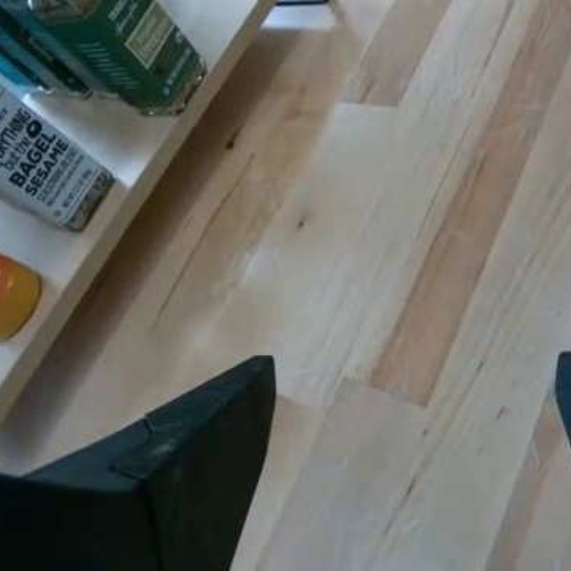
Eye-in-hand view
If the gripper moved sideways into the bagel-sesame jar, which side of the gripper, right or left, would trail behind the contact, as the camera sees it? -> right
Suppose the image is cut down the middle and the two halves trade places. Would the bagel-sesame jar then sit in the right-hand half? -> yes
